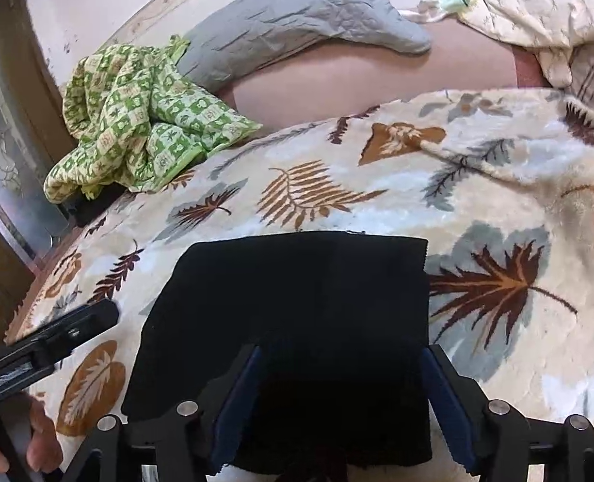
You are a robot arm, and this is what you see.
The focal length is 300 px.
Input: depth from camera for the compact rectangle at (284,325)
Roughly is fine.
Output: 0.16 metres.
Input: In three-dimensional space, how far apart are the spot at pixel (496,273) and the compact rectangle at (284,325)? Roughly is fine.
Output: 0.15 metres.
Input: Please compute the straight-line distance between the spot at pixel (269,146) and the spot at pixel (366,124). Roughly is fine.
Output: 0.18 metres.
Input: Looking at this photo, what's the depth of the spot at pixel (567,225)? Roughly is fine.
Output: 0.16 metres.
